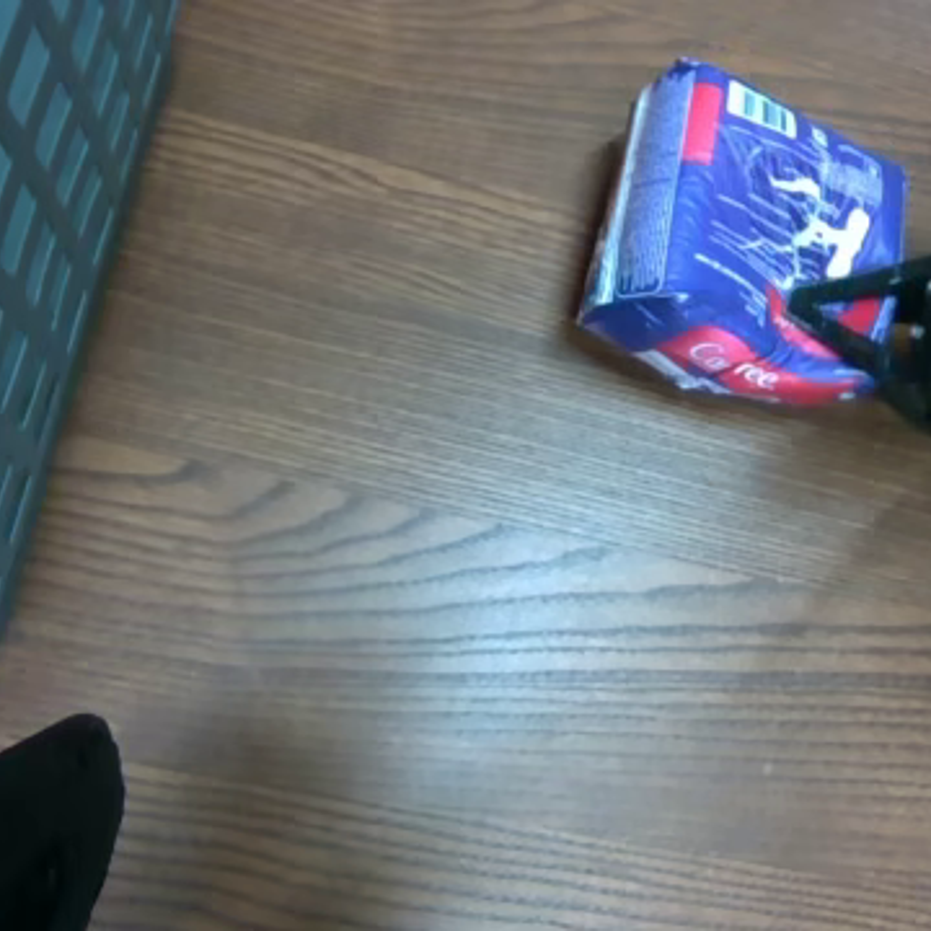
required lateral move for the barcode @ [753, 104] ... Right
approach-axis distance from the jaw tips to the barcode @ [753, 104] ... 332 mm
